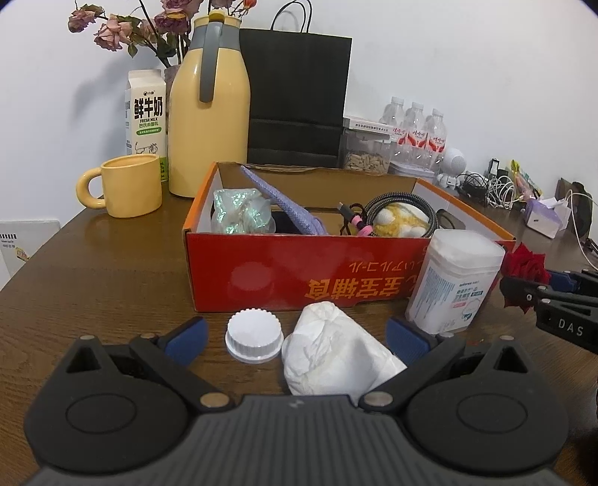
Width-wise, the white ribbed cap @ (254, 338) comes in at 39 millimetres.
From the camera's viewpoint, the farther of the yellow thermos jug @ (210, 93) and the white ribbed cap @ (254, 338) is the yellow thermos jug.
